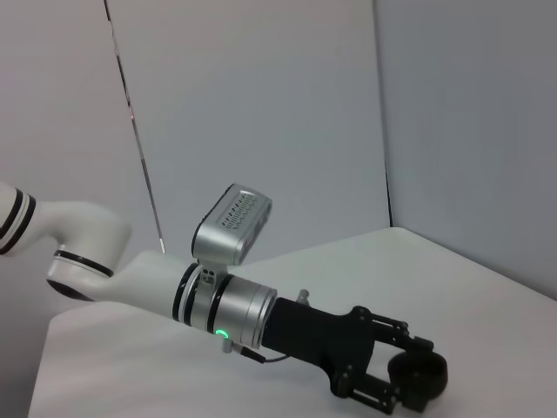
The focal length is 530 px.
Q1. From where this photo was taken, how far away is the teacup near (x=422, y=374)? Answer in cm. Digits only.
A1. 47.5

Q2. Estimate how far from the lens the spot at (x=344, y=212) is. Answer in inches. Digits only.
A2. 36.0

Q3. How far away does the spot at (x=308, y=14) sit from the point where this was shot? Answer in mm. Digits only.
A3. 805

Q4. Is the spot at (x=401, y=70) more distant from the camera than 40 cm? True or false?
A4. true

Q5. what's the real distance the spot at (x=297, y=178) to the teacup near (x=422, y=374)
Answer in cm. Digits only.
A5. 45.4

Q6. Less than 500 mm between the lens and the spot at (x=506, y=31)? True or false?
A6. false

